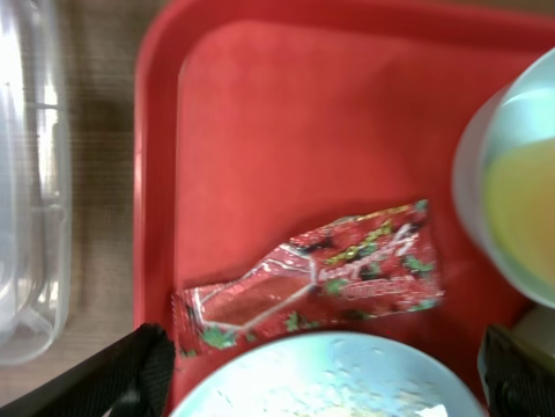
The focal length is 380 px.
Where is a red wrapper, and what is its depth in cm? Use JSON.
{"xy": [353, 271], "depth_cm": 20.3}
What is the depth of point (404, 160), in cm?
20.0
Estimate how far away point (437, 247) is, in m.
0.209
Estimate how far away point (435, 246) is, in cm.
20.9
